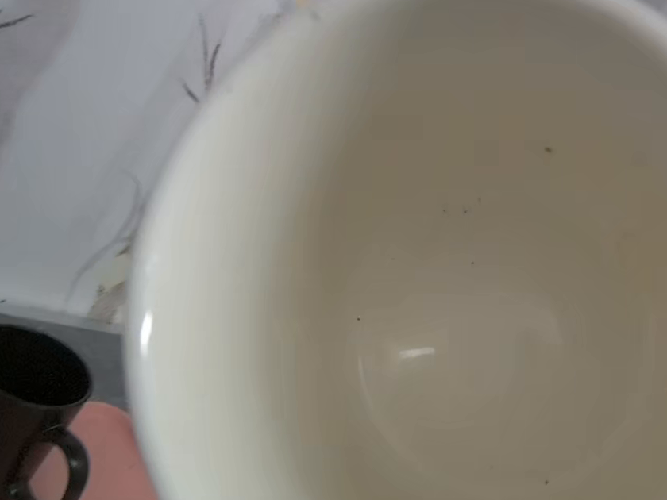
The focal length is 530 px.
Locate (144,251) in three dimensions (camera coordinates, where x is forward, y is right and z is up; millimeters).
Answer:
(69, -21, -1)

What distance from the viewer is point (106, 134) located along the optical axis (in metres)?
0.623

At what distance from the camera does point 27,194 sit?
61.4 cm

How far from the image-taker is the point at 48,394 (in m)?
0.453

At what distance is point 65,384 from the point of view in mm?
450

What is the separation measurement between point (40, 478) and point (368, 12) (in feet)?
1.651

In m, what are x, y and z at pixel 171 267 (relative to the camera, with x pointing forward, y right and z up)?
(0.070, -0.018, -0.003)

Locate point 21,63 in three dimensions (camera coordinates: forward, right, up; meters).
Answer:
(0.556, -0.260, 0.144)

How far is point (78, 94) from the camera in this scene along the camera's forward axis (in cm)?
59.1

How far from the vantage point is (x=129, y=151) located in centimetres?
64.4

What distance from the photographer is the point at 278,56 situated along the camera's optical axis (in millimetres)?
68

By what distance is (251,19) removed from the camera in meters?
0.633

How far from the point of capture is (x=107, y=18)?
1.873 feet
